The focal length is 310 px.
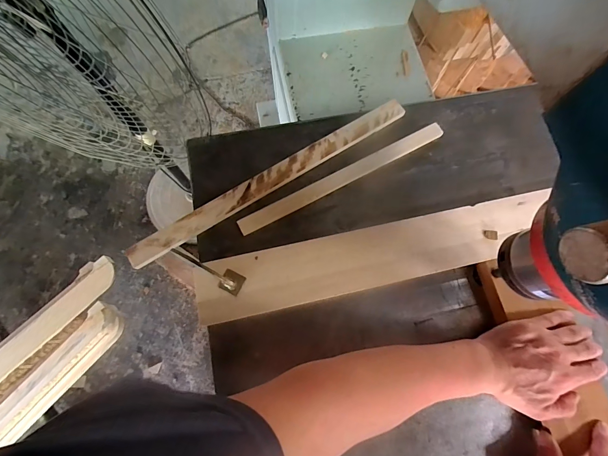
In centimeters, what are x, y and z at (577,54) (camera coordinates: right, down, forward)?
(16.5, -10.5, 18.7)

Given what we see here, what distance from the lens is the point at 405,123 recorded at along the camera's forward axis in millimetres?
501

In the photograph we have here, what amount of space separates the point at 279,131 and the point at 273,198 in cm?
11.8

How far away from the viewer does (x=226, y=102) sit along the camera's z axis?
1587 millimetres

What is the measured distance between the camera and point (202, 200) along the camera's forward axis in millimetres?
469

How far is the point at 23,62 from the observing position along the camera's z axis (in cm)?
56.8

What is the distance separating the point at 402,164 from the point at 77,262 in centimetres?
153.8

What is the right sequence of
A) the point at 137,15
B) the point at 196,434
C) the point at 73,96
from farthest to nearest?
the point at 137,15 → the point at 73,96 → the point at 196,434

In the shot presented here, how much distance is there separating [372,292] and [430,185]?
7.68 inches

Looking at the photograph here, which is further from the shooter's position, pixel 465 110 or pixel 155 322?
pixel 155 322

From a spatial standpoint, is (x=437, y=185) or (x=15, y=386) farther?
(x=15, y=386)

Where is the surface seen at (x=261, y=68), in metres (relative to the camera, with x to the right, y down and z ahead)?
(-0.226, -0.852, 1.649)

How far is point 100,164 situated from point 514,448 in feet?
5.799

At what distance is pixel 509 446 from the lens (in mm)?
393

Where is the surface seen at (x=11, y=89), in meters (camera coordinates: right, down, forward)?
(-0.532, -0.252, 0.564)

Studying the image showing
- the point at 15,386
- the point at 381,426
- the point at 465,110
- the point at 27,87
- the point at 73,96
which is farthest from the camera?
the point at 15,386

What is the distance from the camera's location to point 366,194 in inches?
18.70

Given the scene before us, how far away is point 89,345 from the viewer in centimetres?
106.2

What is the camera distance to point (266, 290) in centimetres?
40.5

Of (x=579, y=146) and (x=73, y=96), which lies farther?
(x=73, y=96)

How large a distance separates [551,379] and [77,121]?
101.6cm

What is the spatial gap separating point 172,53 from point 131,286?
1207mm

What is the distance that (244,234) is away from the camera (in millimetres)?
454
